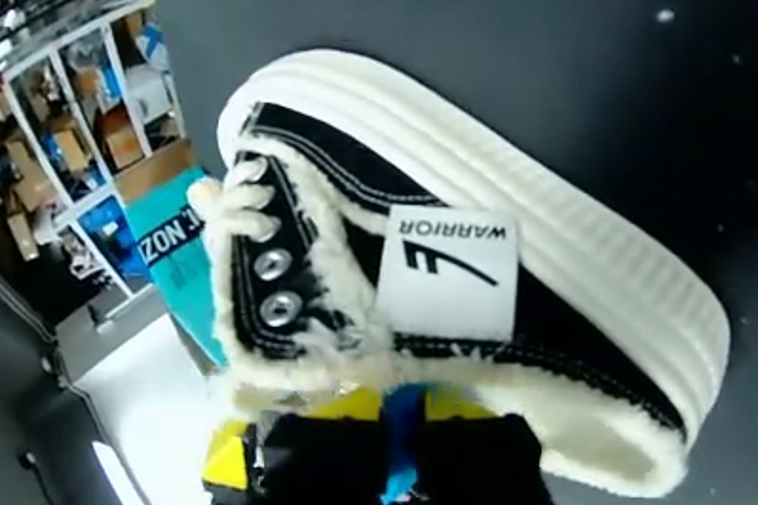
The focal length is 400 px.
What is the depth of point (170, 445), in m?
2.77
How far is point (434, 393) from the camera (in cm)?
8.9
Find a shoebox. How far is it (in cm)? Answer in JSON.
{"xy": [183, 261], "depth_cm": 44.8}
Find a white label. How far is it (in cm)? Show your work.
Pixel: (449, 270)
Endpoints: (381, 267), (516, 279)
Apparent size = √((516 - 381)² + (279 - 267)²) = 136 px
Real size ≈ 3.6 cm
Distance from the camera = focal length · real size / apparent size = 400 · 3.6 / 136 = 10.6 cm
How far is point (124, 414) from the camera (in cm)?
292.7
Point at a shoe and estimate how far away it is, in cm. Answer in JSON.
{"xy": [612, 355], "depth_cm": 9.2}
